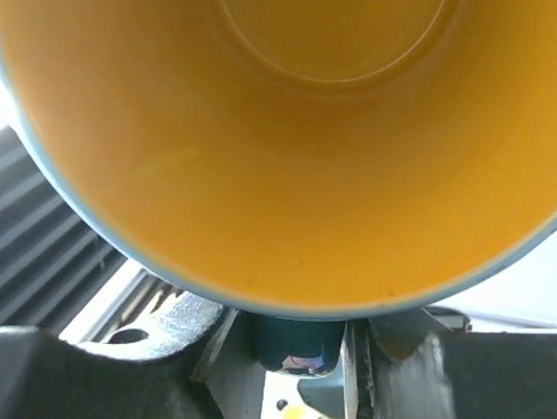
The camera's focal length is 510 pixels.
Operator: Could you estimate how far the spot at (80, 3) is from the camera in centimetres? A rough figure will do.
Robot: 9
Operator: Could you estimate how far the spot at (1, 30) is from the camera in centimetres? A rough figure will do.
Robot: 7
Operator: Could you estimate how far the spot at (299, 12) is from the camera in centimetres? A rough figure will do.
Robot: 13
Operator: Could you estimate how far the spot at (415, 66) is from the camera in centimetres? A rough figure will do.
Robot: 13
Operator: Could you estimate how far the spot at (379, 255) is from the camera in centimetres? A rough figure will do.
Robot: 8
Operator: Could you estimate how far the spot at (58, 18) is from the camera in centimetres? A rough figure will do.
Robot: 8
